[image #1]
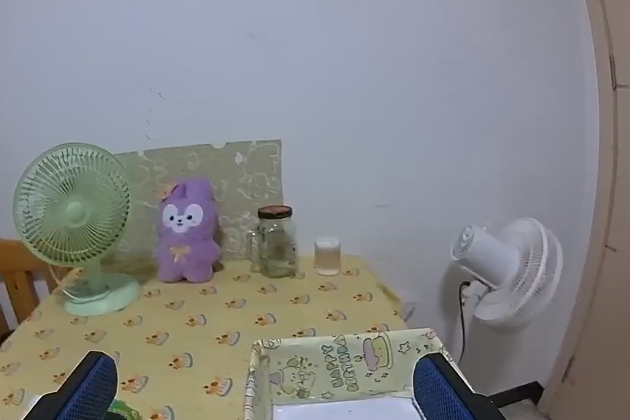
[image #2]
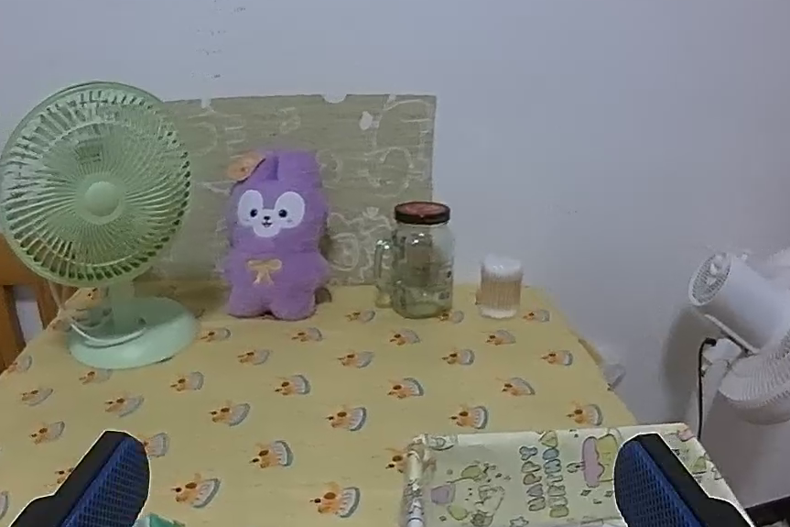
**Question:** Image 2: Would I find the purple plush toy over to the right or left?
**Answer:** Left.

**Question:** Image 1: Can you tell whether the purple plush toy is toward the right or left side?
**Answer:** Left.

